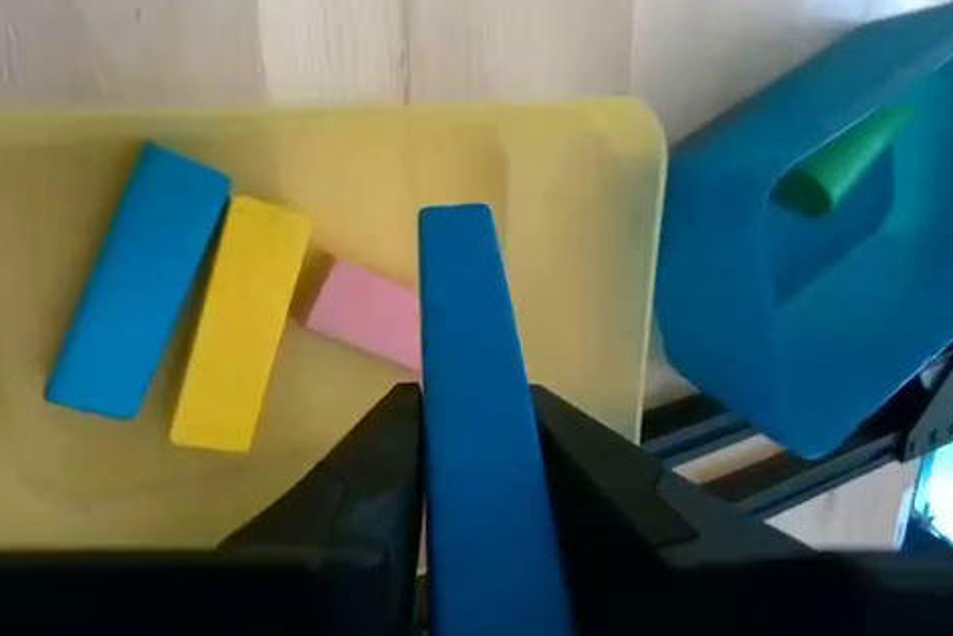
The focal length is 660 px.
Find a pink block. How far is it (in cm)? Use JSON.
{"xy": [366, 315], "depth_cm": 21.0}
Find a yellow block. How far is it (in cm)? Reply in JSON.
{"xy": [239, 322], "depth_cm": 18.9}
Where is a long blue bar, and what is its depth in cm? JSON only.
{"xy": [471, 398], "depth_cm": 8.8}
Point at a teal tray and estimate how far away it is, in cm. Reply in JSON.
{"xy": [919, 227], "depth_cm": 33.4}
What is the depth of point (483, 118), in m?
0.228
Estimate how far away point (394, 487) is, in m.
0.069
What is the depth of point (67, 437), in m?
0.195
